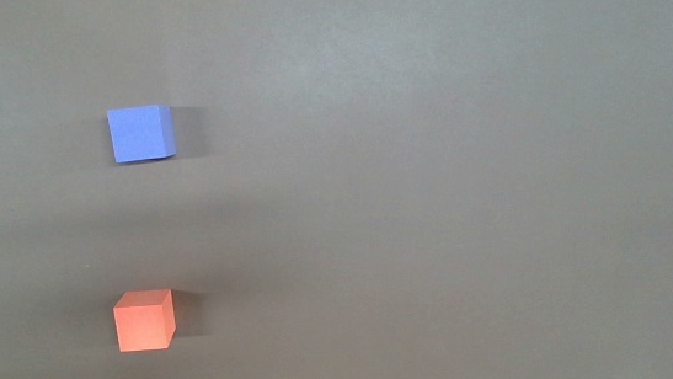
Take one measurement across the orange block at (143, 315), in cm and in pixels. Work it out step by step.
Actual span: about 7.8 cm
Edge pixels: (142, 290), (146, 348)
Apparent span = sqrt((146 - 142)^2 + (348 - 290)^2) = 58 px
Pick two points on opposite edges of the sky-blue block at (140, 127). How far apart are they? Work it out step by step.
Actual span: about 5.8 cm
Edge pixels: (138, 107), (144, 159)
Apparent span = sqrt((144 - 138)^2 + (159 - 107)^2) = 52 px
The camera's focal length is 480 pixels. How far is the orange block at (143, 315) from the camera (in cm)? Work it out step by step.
Depth = focal length * actual span / apparent span = 480 * 7.8 / 58 = 64.6 cm
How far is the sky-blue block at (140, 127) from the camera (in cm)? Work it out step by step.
Depth = focal length * actual span / apparent span = 480 * 5.8 / 52 = 53.5 cm
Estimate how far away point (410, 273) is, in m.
0.653
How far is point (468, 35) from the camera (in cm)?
57.8
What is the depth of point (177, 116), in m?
0.599
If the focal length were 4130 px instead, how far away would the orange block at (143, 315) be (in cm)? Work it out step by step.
Depth = focal length * actual span / apparent span = 4130 * 7.8 / 58 = 555.4 cm
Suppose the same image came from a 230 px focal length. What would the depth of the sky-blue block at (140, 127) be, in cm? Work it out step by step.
Depth = focal length * actual span / apparent span = 230 * 5.8 / 52 = 25.7 cm
